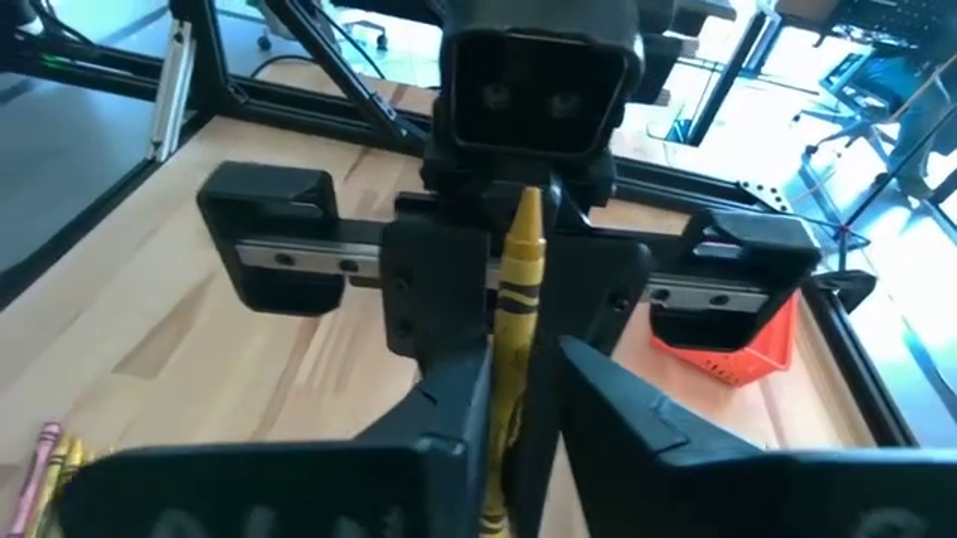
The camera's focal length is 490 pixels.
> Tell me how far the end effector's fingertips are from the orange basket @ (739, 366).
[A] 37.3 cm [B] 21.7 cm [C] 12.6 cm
[A]
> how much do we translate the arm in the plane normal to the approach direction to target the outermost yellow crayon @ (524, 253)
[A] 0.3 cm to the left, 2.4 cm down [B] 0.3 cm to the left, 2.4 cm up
[B]
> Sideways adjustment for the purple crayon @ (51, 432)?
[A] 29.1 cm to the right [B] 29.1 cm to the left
[B]
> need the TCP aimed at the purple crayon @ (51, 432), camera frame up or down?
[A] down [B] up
[A]
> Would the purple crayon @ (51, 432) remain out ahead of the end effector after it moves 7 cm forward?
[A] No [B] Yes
[B]
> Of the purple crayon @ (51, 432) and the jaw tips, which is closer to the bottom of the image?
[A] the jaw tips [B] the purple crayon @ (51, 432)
[B]
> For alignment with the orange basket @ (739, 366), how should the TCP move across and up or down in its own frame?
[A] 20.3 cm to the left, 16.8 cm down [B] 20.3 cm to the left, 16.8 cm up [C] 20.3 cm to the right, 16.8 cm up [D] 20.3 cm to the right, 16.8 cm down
[D]
